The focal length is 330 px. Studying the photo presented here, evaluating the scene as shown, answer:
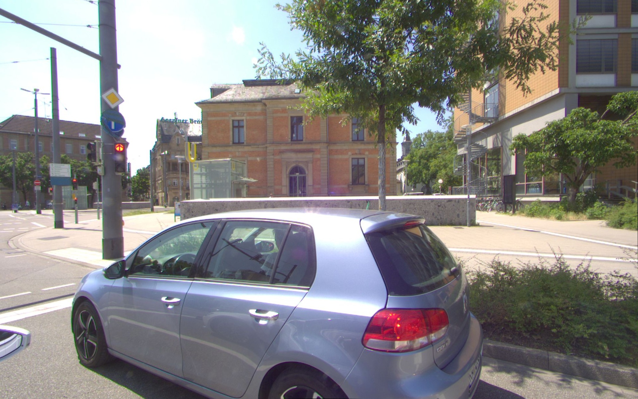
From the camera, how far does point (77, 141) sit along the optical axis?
2986 inches

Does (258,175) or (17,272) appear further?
(258,175)

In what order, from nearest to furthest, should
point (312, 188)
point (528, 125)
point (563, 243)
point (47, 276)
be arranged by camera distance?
point (47, 276) → point (563, 243) → point (528, 125) → point (312, 188)

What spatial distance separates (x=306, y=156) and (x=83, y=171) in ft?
220

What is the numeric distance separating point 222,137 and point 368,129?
31.3m

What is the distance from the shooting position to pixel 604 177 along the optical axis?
2184cm

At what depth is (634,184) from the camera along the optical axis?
1988 cm

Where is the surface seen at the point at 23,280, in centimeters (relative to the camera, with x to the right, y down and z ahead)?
(-609, 147, 671)

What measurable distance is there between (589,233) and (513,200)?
33.4 feet

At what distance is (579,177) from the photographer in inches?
760

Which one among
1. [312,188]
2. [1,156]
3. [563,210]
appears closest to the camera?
[563,210]

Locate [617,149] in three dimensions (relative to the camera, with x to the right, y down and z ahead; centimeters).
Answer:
(1467, -265, 1607)

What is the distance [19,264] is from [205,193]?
1654 centimetres

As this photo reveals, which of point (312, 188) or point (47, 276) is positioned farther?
point (312, 188)

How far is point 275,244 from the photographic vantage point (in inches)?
124

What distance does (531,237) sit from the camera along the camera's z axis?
10.7 metres

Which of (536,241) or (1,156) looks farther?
(1,156)

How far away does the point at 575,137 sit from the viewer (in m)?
17.3

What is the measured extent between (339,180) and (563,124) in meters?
18.8

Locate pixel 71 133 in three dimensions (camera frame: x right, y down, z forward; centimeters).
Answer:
(-5734, -1607, 7545)

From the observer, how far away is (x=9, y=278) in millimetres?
6891

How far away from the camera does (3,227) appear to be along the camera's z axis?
19.9 m

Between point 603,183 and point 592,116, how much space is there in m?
3.69
